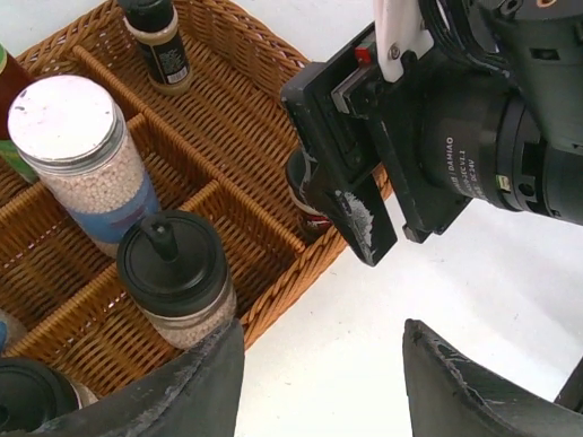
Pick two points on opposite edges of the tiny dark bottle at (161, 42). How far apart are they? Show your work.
Real size ≈ 3.7 cm
Endpoints: (137, 50), (181, 37)
Size in the image = √((181 - 137)² + (50 - 37)²) = 46 px
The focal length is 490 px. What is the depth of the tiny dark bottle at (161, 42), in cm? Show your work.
Distance = focal length × real size / size in the image = 490 × 3.7 / 46 = 39.4 cm
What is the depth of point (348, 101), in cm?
17.8
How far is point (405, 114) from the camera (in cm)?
18.9
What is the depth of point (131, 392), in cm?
9.0
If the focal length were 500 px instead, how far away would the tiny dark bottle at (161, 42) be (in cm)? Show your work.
Distance = focal length × real size / size in the image = 500 × 3.7 / 46 = 40.2 cm
